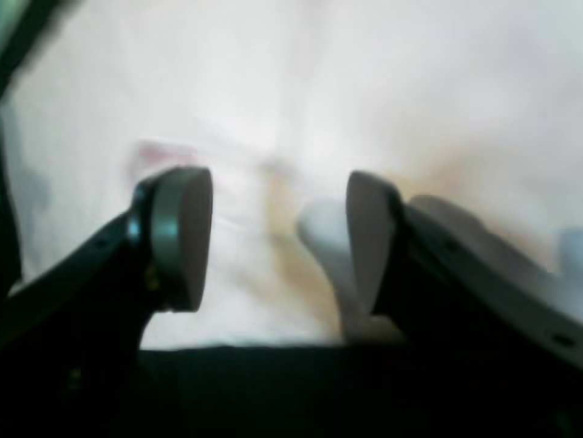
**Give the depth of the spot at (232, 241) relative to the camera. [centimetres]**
23.1 centimetres

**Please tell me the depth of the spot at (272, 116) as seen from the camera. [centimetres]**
20.4 centimetres

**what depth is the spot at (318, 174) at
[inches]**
7.4 inches

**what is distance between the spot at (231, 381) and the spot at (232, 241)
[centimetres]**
10.3 centimetres

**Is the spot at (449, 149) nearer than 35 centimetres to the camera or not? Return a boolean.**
true

